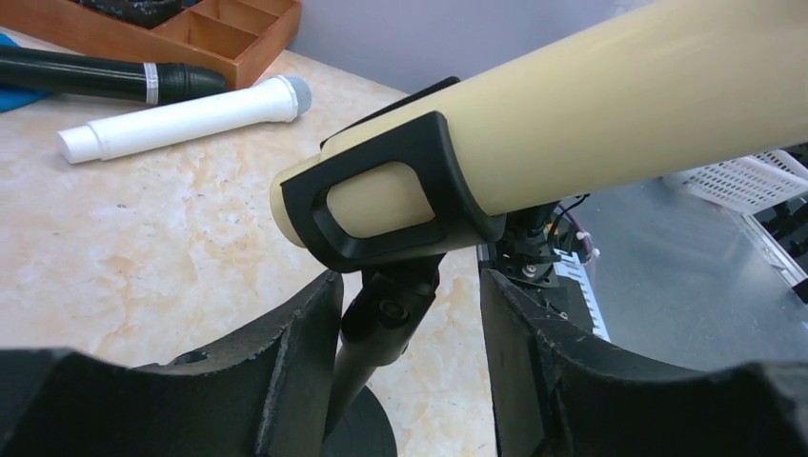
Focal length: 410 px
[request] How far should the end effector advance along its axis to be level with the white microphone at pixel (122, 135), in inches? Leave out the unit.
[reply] 7.3
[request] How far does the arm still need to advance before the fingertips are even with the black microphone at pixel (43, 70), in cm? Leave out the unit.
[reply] 23.2
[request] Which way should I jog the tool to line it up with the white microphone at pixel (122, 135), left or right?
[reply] left
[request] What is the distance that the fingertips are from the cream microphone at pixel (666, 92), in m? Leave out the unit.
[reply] 0.101
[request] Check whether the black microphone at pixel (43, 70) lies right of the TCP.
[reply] no
